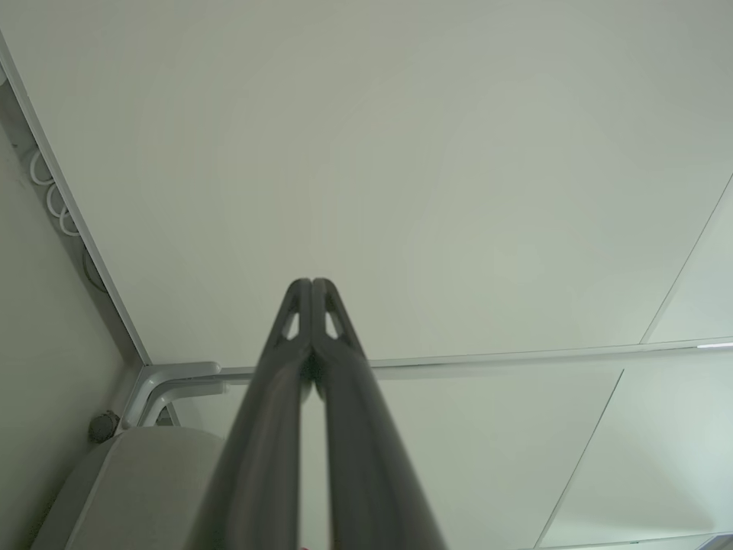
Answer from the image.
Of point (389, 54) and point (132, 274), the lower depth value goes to point (389, 54).
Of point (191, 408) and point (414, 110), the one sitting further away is point (191, 408).
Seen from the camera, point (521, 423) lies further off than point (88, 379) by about 15 inches.
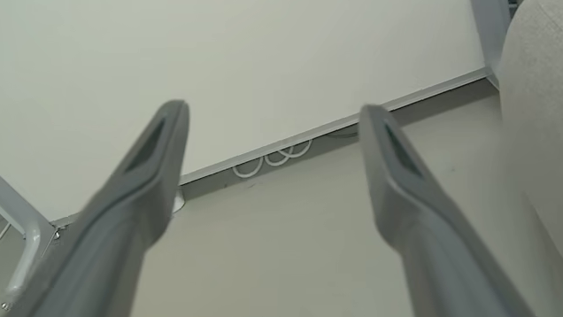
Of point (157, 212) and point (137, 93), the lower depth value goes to point (157, 212).
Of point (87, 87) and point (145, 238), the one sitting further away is point (87, 87).
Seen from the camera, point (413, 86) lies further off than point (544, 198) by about 13 inches.
